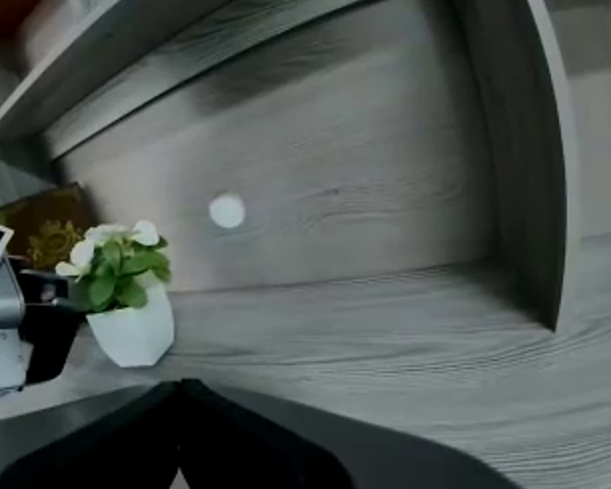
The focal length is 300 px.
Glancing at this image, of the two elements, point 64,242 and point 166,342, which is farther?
point 64,242

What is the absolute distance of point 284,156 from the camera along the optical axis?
33.8cm

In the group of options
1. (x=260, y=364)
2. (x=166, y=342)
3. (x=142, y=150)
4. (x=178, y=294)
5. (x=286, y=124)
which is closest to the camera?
(x=260, y=364)

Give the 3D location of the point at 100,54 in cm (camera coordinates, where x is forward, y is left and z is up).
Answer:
(23.2, 19.7, 20.6)

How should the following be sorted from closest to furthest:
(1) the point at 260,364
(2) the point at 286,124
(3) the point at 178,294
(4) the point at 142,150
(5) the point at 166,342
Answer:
(1) the point at 260,364, (5) the point at 166,342, (2) the point at 286,124, (4) the point at 142,150, (3) the point at 178,294

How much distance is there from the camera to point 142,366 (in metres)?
0.269

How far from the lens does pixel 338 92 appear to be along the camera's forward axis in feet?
0.991

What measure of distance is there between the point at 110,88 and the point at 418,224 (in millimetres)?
407

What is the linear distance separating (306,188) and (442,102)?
0.164 m

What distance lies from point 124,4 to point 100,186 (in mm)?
299

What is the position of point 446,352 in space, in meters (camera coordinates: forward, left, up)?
(0.235, -0.110, -0.079)

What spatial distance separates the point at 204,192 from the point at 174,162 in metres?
0.057

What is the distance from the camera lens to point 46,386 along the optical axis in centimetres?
24.0

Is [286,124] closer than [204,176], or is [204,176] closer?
[286,124]

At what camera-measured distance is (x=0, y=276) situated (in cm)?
15.2

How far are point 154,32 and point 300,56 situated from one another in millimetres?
156

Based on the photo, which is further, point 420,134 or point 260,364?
point 420,134

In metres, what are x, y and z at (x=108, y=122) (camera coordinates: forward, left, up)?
(0.334, 0.258, 0.173)

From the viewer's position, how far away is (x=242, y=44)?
28.0cm

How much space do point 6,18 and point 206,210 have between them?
0.478 metres

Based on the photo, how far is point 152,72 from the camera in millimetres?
297

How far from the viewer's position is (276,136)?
0.329m

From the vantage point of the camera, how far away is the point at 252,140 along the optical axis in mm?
334
